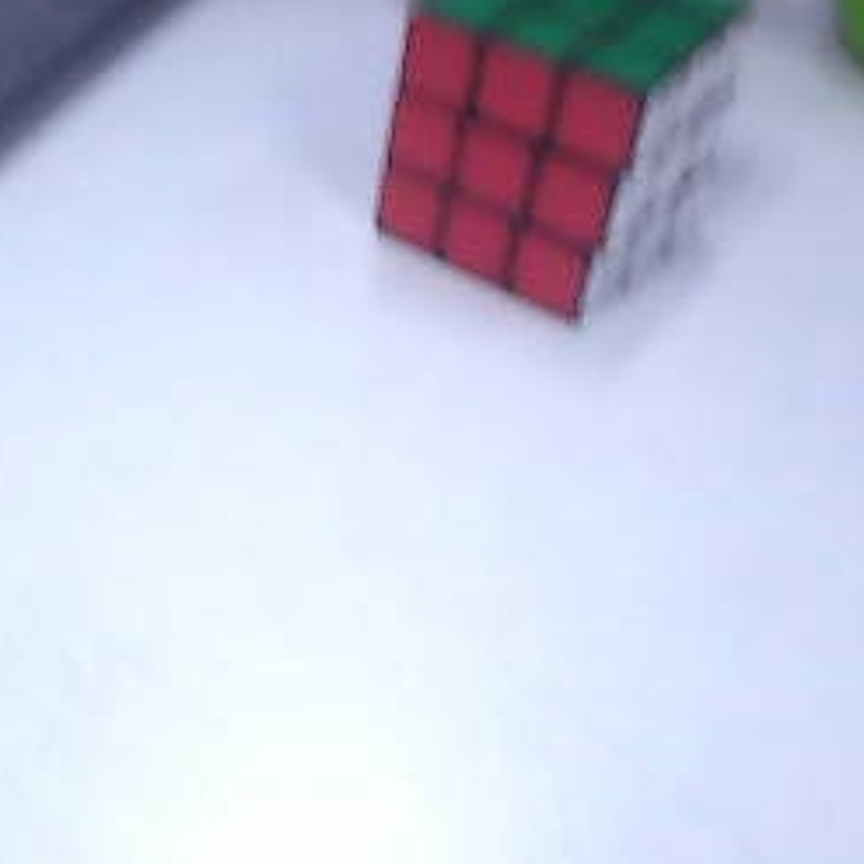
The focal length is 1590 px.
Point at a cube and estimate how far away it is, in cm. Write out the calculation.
Location: (561, 99)
Edge pixels: (401, 80), (699, 168)
Apparent span = sqrt((699 - 401)^2 + (168 - 80)^2) = 311 px
Actual span: about 6.8 cm
Distance = focal length * actual span / apparent span = 1590 * 6.8 / 311 = 34.8 cm
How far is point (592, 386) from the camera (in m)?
0.33
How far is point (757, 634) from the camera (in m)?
0.28
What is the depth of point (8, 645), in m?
0.27
